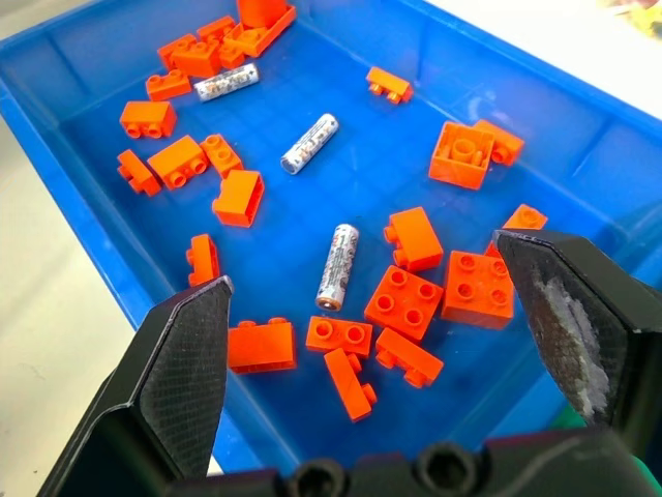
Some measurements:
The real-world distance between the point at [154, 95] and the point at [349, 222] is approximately 171 millimetres.
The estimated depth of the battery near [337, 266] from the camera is 207 millimetres.
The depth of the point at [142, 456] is 62 millimetres.
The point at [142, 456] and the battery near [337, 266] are 150 millimetres apart.
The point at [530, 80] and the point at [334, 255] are 138 millimetres apart.
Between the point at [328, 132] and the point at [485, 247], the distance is 120 millimetres.
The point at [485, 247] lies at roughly 219 millimetres from the camera.
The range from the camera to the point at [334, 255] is 211 millimetres.
